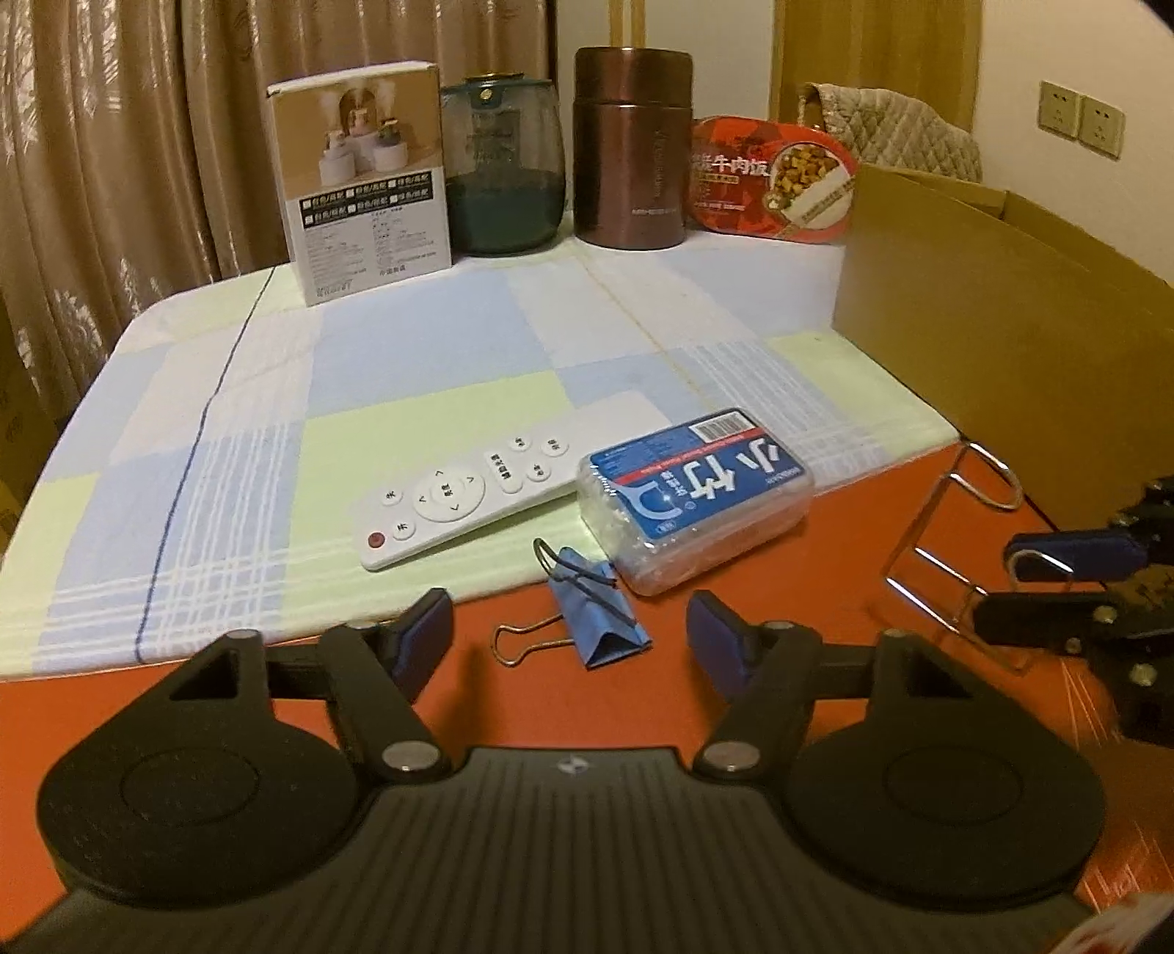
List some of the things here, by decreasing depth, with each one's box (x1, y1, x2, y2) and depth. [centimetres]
quilted chair cover: [798, 84, 982, 182], 54.7 cm
red food package: [690, 117, 857, 243], 49.0 cm
dark green jar: [442, 74, 566, 255], 40.8 cm
brown metal thermos: [573, 47, 693, 250], 39.8 cm
cardboard box: [266, 61, 451, 304], 34.3 cm
white remote control: [355, 391, 671, 571], 21.1 cm
clear plastic box: [577, 408, 814, 596], 19.0 cm
blue binder clip: [490, 538, 651, 669], 17.2 cm

